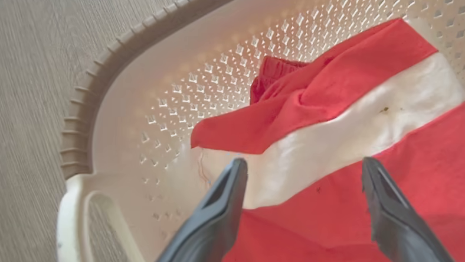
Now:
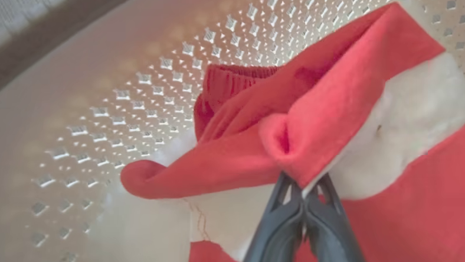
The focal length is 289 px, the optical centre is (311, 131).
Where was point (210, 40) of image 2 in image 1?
[270, 37]
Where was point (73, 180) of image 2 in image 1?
[164, 127]
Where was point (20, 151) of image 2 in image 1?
[145, 92]
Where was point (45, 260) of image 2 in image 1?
[143, 174]
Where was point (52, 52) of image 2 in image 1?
[183, 27]
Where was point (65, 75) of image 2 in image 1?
[184, 43]
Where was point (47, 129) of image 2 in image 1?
[163, 80]
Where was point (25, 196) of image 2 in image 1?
[140, 125]
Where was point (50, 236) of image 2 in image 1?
[148, 159]
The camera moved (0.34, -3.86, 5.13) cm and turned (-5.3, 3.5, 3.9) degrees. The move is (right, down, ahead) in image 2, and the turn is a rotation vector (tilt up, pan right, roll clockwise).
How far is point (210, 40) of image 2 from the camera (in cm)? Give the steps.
In image 1: (270, 37)
Lens distortion: small
Without the rotation = (270, 37) rotated by (5.3, -3.5, -3.9) degrees = (242, 9)
Shift in x = 242 - 210 = 32 px
Pixels from centre = 242 - 311 = -69 px
Depth = (focal length * move right - pixels from centre * move ahead) / shift = (289 * 0.34 - (-69) * 5.13) / 32 = (98.26 - (-353.97)) / 32 = 452.23 / 32 = 14.1 cm
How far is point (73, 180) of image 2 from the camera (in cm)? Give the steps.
In image 1: (164, 127)
Lens distortion: too large to triangulate
Depth ~ 13.2 cm
